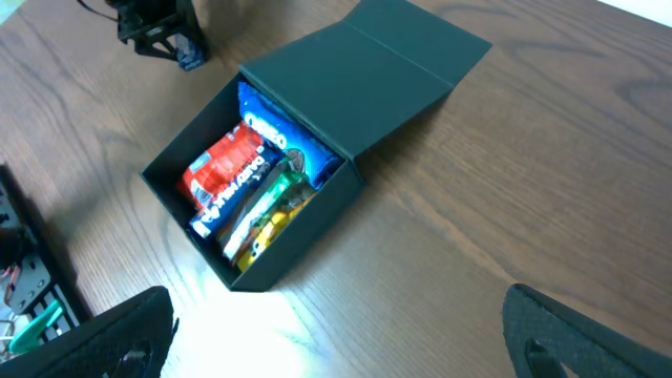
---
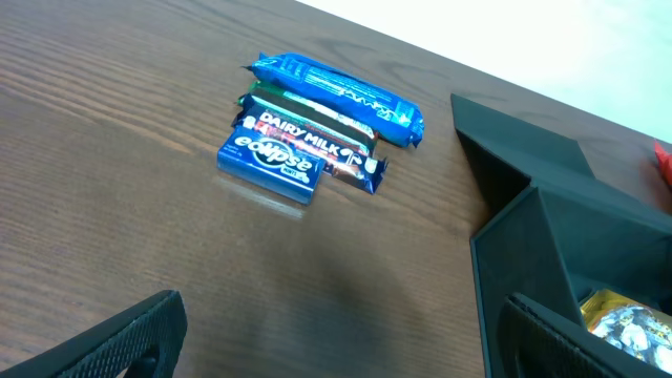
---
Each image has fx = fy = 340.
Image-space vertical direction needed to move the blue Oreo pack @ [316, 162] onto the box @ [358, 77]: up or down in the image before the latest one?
up

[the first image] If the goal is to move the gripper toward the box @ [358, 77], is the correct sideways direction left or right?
right

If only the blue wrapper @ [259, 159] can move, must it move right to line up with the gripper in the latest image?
yes

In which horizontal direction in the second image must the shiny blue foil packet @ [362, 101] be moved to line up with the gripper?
left

